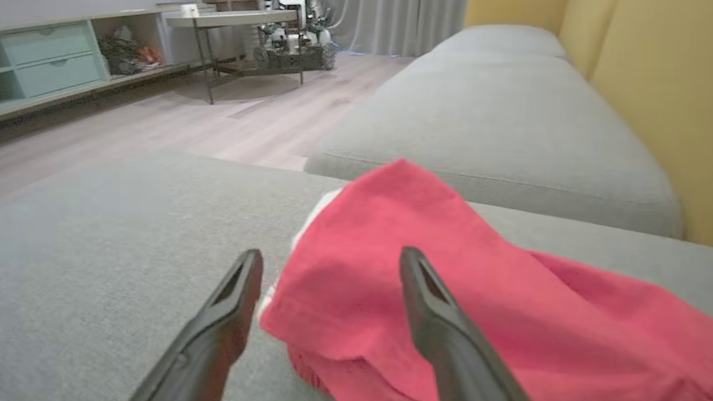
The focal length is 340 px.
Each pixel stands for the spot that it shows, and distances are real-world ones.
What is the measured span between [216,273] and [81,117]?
2270 millimetres

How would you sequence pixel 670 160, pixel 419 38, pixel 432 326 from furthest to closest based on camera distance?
1. pixel 419 38
2. pixel 670 160
3. pixel 432 326

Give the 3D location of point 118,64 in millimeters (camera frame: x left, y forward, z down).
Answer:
(1497, 2085, -861)

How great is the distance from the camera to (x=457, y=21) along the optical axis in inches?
131.23

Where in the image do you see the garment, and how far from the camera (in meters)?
(505, 312), 0.162 meters

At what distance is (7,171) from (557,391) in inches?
74.35

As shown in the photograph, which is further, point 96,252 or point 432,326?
point 96,252

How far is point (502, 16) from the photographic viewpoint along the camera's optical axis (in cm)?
244.6

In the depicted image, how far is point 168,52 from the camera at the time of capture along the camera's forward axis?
2295mm

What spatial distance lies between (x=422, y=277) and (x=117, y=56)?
8.826ft

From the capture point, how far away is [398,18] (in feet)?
11.449

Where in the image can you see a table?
(239, 19)

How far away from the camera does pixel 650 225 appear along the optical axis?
1.570ft

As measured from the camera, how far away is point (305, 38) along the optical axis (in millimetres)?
2853

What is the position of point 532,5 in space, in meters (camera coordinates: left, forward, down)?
(-1.101, 2.335, -1.221)

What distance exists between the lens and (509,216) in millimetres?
336

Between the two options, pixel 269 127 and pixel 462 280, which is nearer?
pixel 462 280

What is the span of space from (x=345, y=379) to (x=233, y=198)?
25.4 centimetres

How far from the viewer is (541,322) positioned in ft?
0.525
